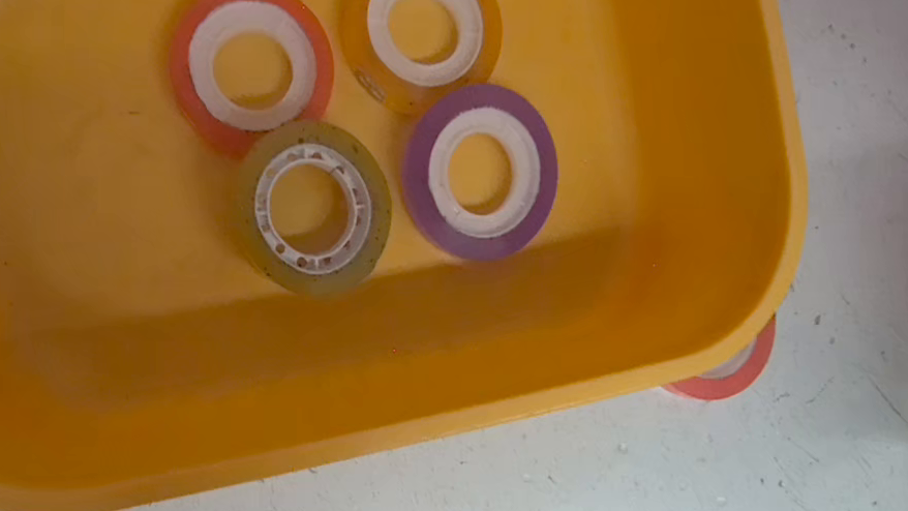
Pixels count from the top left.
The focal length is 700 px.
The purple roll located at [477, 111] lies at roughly twenty-three centimetres from the camera.
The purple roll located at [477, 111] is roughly five centimetres across.
